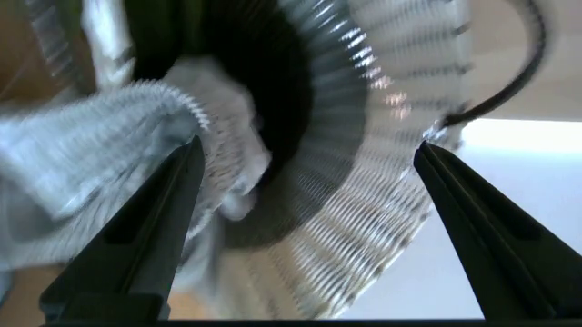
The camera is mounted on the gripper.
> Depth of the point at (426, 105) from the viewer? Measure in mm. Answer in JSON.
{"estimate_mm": 368}
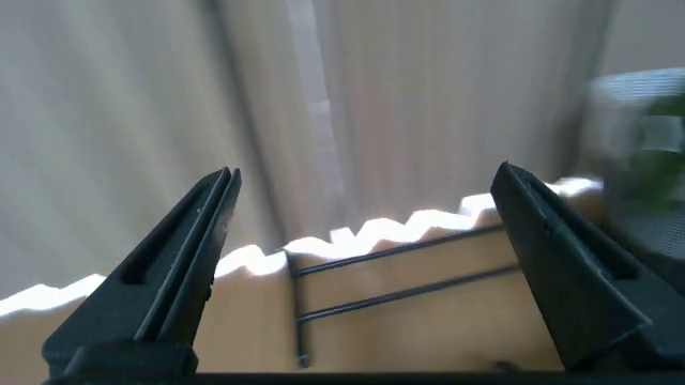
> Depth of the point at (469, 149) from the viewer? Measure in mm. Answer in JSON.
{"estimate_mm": 1010}
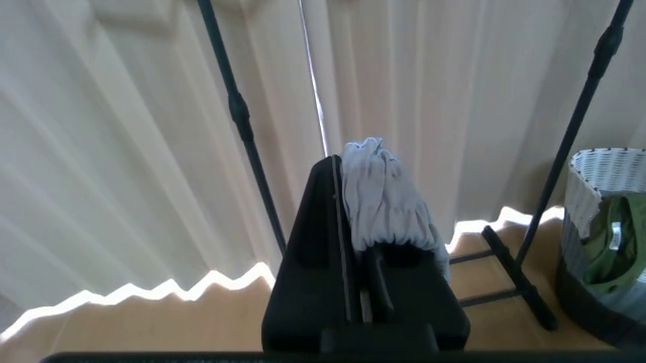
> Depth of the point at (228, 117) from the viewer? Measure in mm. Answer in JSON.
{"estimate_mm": 787}
